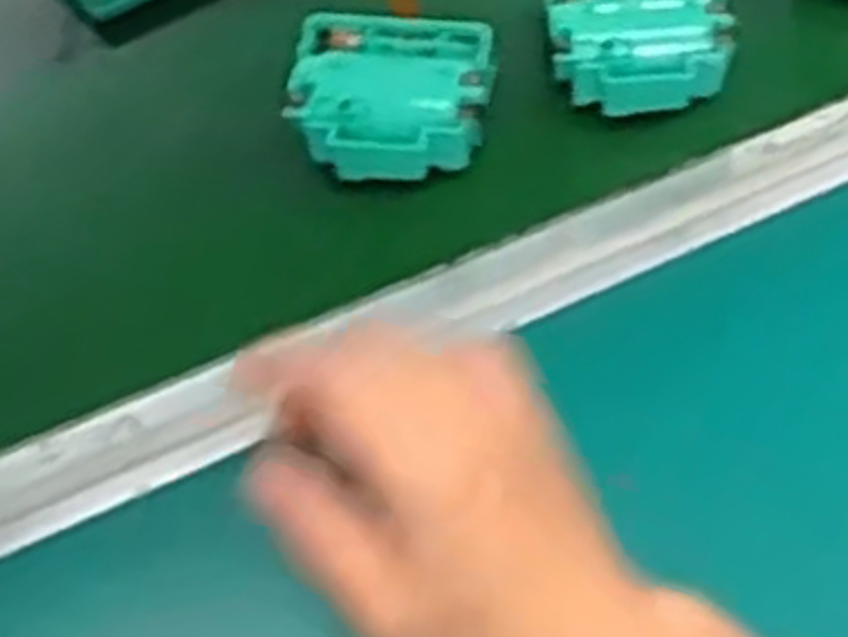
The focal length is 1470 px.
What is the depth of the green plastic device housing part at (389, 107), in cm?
59.7
